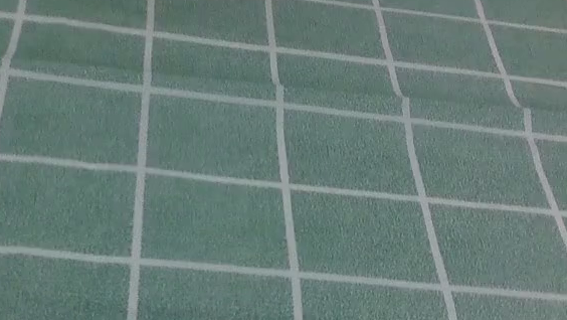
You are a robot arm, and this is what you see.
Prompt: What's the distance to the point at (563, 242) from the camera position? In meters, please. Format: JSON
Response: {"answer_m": 0.307}

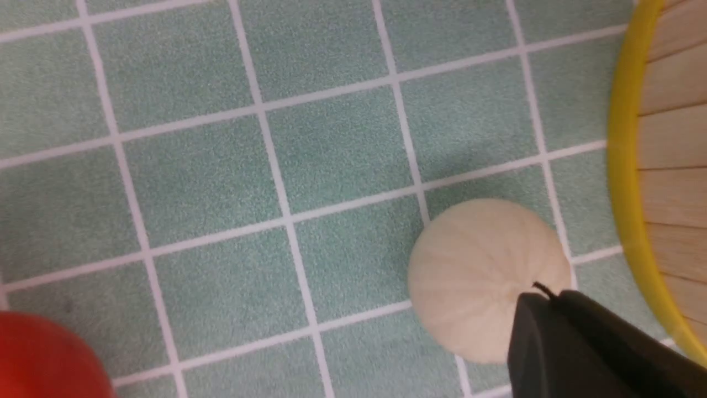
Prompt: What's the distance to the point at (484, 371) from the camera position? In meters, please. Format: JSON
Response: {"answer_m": 0.185}

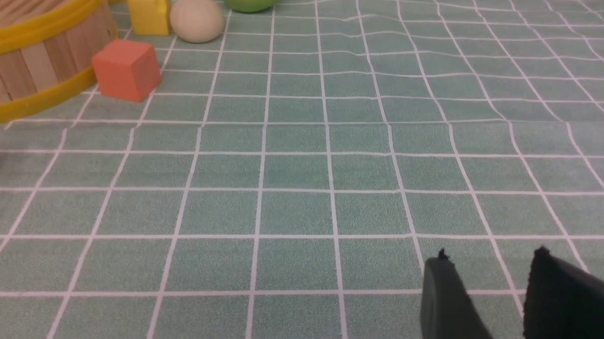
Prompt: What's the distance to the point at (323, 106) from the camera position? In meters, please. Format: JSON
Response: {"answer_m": 0.362}

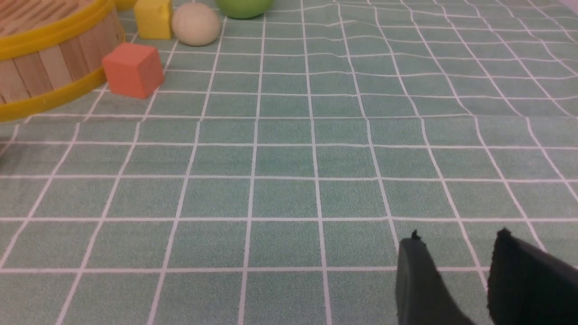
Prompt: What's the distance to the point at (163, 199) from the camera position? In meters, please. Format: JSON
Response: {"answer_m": 0.283}

